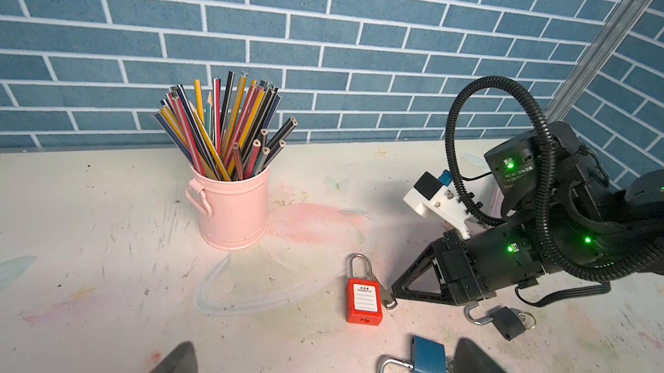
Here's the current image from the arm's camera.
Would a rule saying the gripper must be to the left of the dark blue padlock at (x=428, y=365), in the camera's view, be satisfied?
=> Yes.
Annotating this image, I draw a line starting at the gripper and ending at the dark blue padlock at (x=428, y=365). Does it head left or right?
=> Right.
